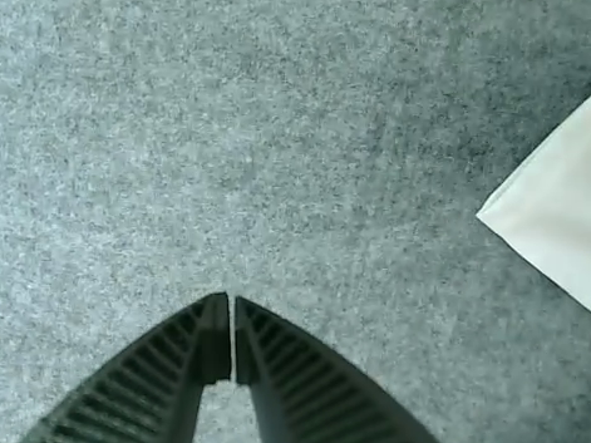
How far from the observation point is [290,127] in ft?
0.856

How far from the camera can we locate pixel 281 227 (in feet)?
0.867

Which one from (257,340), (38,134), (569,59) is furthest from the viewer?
(38,134)

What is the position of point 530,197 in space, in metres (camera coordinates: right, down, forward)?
(0.101, -0.010, 0.252)

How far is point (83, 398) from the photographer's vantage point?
0.094 meters

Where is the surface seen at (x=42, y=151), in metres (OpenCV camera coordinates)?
(-0.126, -0.035, 0.275)

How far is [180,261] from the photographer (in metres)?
0.271

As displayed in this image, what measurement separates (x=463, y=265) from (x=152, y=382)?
0.611 feet

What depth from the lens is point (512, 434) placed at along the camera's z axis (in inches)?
10.22

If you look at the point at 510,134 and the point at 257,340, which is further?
the point at 510,134

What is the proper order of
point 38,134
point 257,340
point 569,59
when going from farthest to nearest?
point 38,134 > point 569,59 > point 257,340

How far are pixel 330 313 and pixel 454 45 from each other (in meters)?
0.131

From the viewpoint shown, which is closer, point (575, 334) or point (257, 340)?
point (257, 340)

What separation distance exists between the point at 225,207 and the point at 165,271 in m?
0.043

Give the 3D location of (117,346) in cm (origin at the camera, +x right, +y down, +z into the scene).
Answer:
(-8.8, 6.2, 27.7)

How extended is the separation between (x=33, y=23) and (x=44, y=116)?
46 millimetres

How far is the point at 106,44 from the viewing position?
26.8 cm

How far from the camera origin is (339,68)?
0.843 ft

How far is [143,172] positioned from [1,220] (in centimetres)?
7.9

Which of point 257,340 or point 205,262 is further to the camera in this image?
point 205,262

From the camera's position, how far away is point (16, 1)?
271 millimetres

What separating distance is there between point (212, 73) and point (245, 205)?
0.064 meters

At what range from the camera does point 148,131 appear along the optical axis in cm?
26.8
